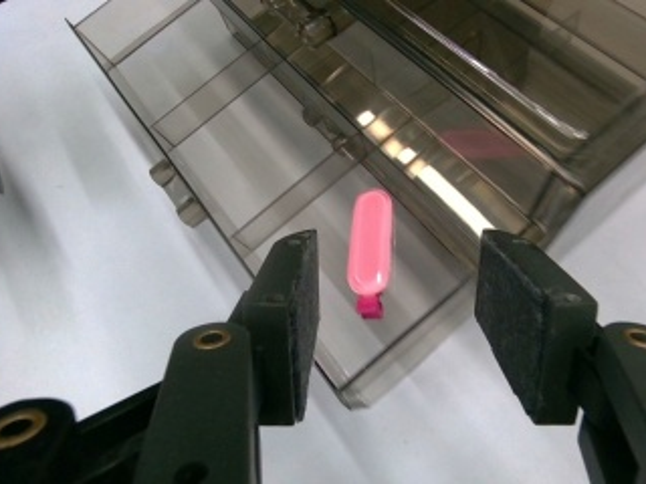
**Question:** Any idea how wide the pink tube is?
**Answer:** around 15 millimetres

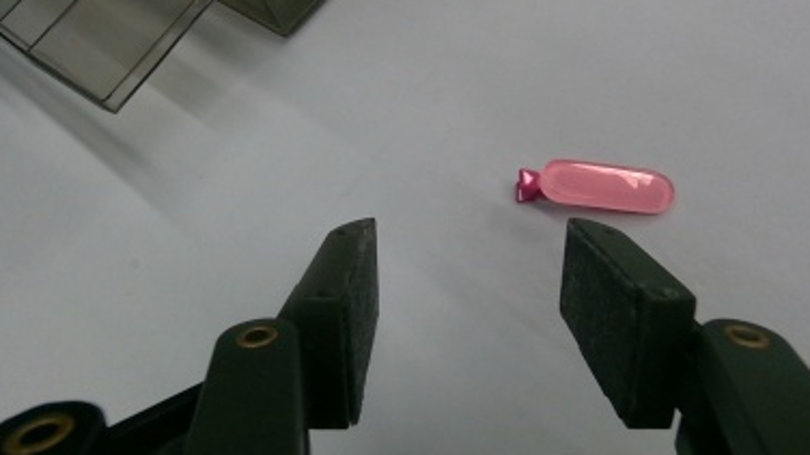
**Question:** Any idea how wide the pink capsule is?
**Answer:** around 14 millimetres

